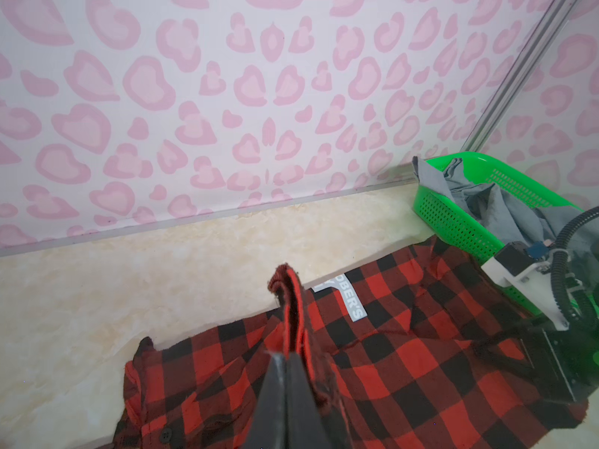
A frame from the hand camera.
How far off is the spot at pixel (357, 149) from whoever took this picture? Report lengths in cm. Just the number. 61.4
How far off is the spot at pixel (190, 393) from whoever took this picture? Report lengths in cm. Just the number. 31.0
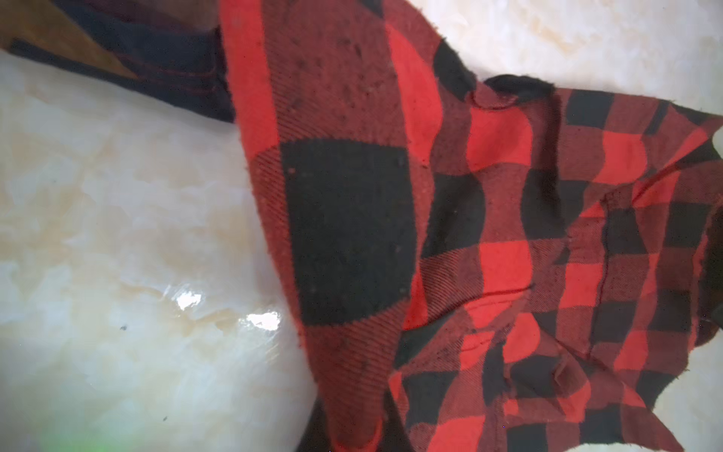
How far off is the spot at pixel (202, 310) from whoever took this picture? Report lengths in cm. Just the number. 15.0
How far off is the spot at pixel (87, 51) from whoever took this picture? Report lengths in cm. Just the number. 10.2
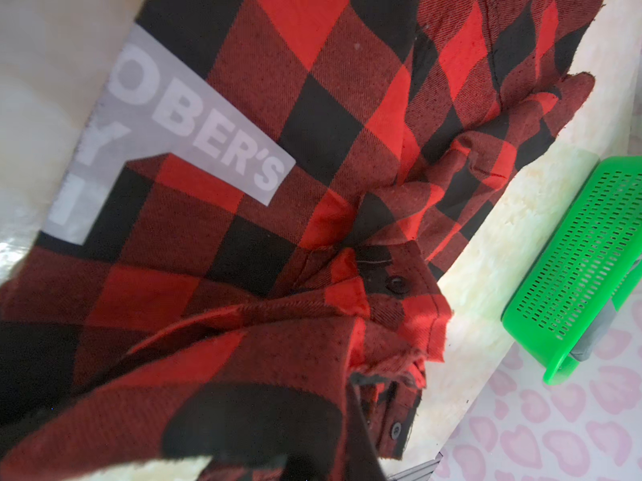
How far off is the spot at pixel (350, 215) from whoever took this picture? Report lengths in cm. Just the number. 16.5
How far off is the spot at pixel (400, 276) from whoever took this picture? Report lengths in cm. Just the number. 14.0
